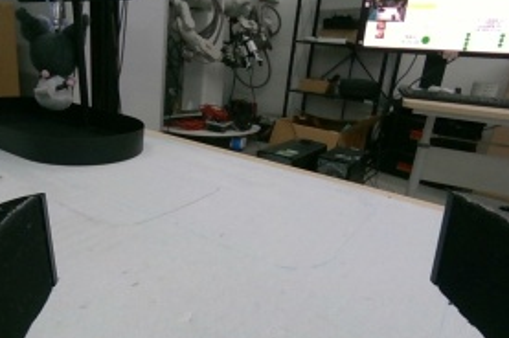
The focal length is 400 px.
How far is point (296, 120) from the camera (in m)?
2.85
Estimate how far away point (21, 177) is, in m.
0.38
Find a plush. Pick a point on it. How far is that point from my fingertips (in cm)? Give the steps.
Where the fingertips would meet: at (231, 222), depth ≈ 11.2 cm
Plush: at (52, 43), depth ≈ 52.0 cm
Forward = object depth − fingertip depth = 52.0 − 11.2 = 40.8 cm
Right of the fingertips ≈ -20.2 cm
Down from the fingertips ≈ -20.5 cm
Straight-line distance = √(forward² + right² + down²) = √(40.8² + (-20.2)² + (-20.5)²) = 49.9 cm
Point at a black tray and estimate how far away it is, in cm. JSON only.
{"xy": [85, 142], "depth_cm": 41.7}
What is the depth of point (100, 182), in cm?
38.2
